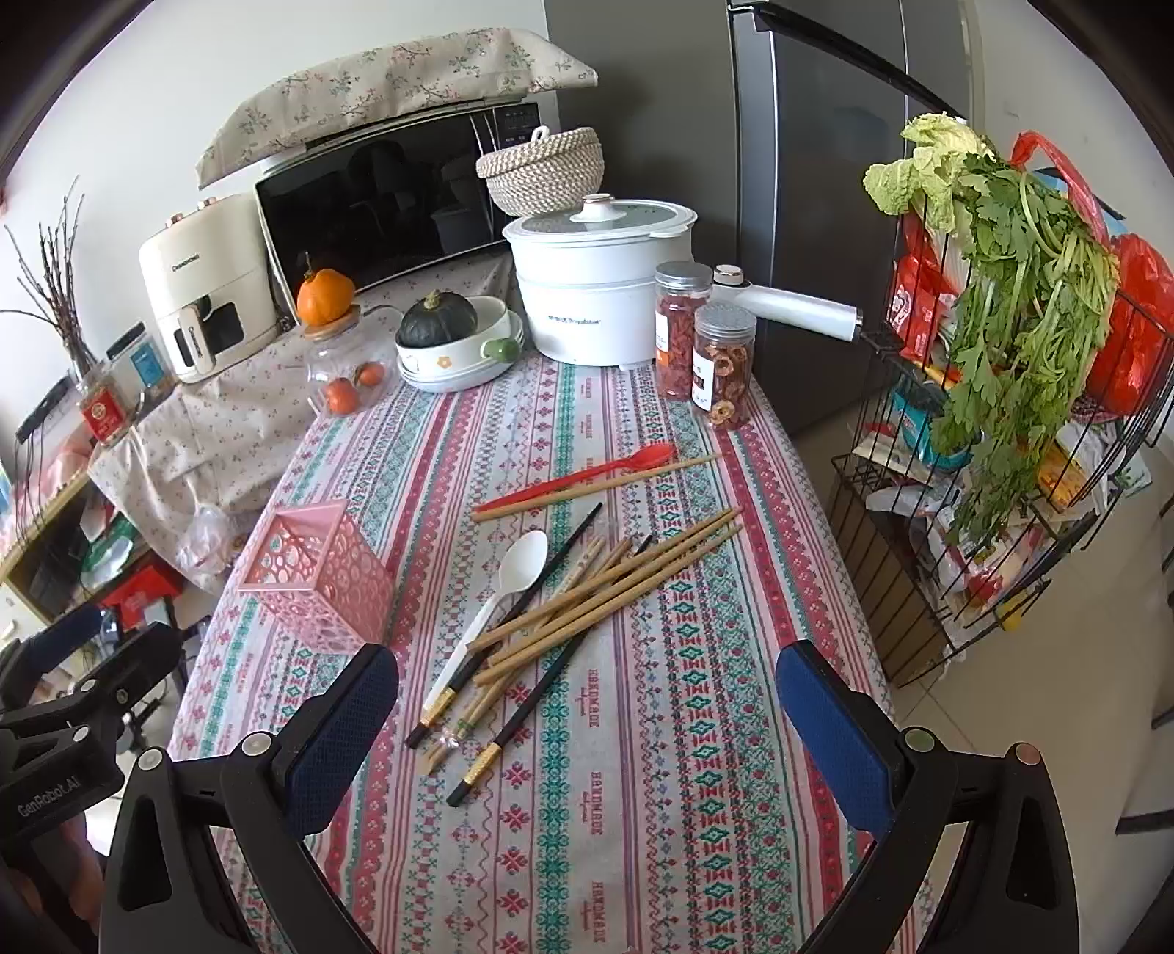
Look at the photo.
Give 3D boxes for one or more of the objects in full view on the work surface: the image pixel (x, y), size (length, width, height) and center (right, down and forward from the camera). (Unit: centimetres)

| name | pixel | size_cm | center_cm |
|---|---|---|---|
| wooden chopstick | [584, 621] | [21.5, 1.7, 1.5] | [1.9, 9.2, 30.7] |

